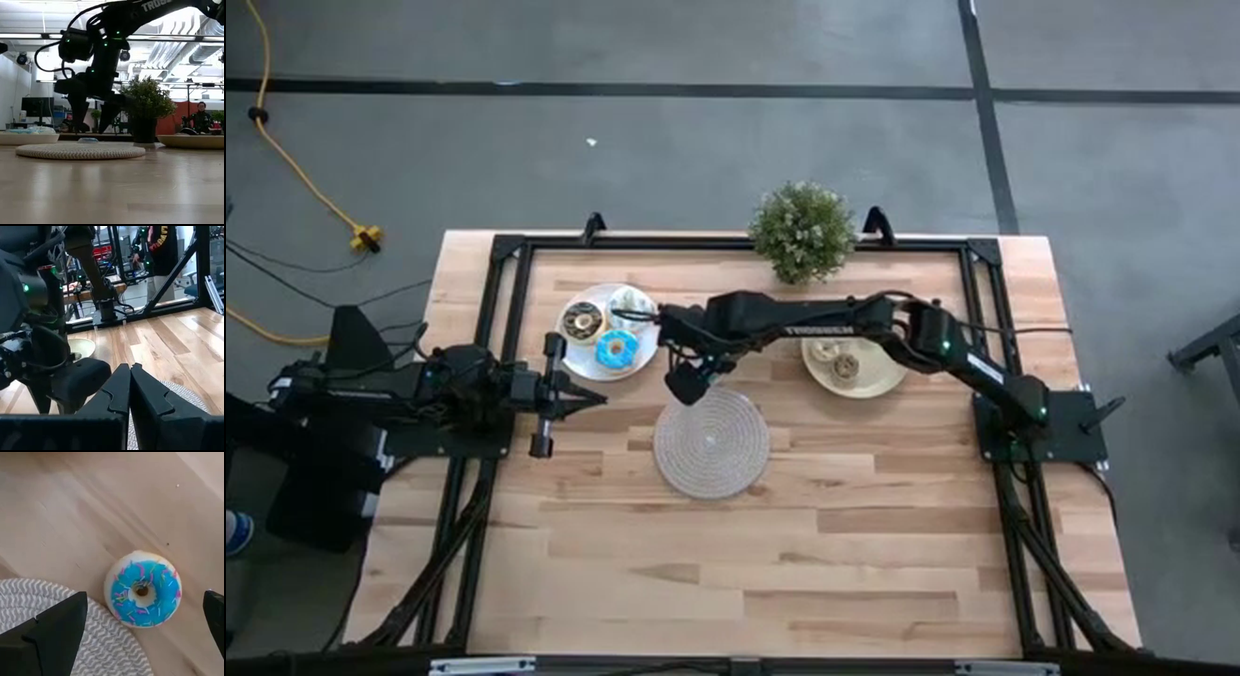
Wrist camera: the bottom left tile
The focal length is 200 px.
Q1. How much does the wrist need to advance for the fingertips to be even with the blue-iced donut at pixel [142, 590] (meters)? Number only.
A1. 0.020

